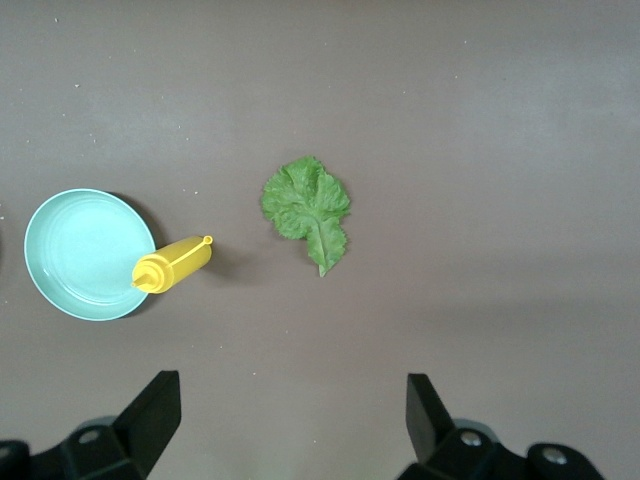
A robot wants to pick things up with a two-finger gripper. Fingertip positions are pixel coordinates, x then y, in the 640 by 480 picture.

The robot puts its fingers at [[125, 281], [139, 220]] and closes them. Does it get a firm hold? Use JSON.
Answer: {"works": false, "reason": "misses"}

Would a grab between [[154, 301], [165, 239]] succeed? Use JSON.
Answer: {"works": true}

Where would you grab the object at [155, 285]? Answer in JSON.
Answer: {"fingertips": [[145, 244], [175, 294]]}

